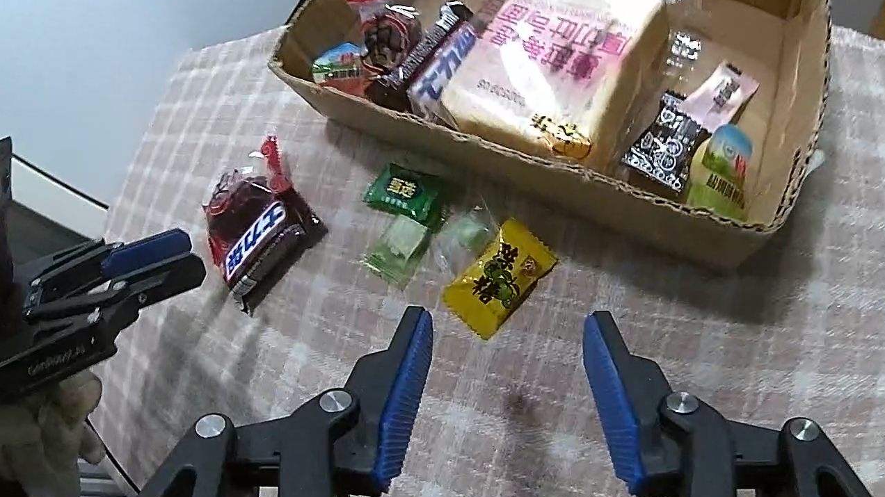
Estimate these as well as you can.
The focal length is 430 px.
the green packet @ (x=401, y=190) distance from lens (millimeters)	210
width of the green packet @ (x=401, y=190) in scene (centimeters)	2
